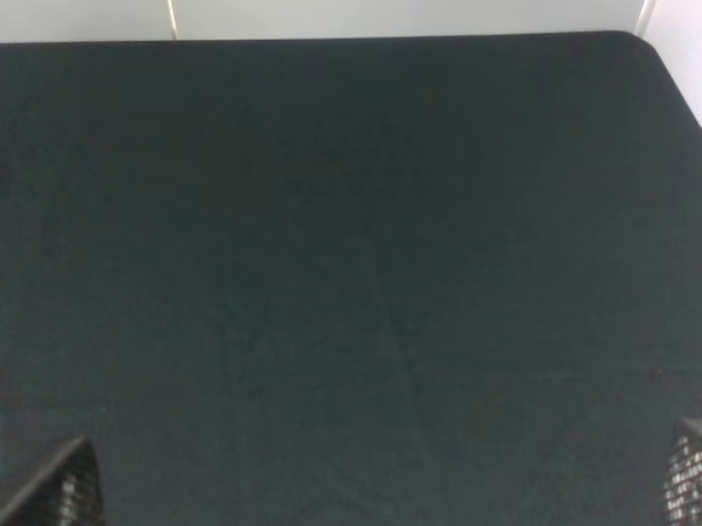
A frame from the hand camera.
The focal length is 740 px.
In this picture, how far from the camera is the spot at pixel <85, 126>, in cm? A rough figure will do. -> 55
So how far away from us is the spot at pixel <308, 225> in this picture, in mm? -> 501
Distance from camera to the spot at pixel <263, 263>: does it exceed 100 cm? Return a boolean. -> False
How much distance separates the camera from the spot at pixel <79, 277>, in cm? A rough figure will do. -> 46
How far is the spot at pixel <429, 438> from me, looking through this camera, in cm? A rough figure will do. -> 41
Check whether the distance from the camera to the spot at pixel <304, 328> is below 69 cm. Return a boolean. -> True
